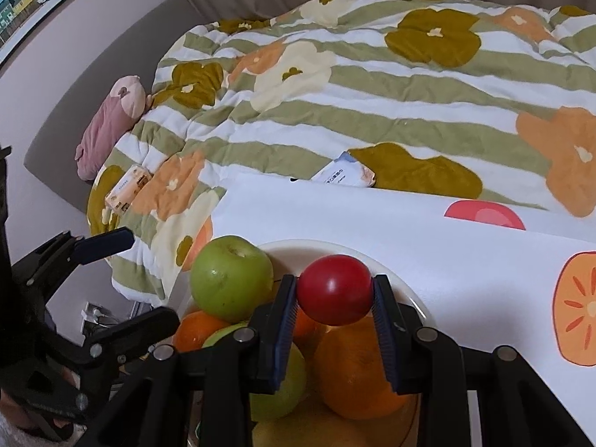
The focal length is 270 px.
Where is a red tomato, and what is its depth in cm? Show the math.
Pixel: (334, 288)
Opposite edges: (296, 290), (371, 290)
Apparent span = 371 - 296 = 75 px
Physical span ≈ 3.1 cm
Distance from the camera = focal length · physical span / apparent span = 270 · 3.1 / 75 = 11.2 cm
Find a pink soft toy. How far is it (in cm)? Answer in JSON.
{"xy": [128, 100], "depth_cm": 63.0}
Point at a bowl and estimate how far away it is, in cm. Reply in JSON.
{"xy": [290, 256], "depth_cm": 18.0}
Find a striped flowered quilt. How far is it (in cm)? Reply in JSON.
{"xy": [459, 99], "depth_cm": 45.8}
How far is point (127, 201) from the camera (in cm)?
58.6
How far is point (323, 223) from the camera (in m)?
0.22
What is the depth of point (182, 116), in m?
0.71
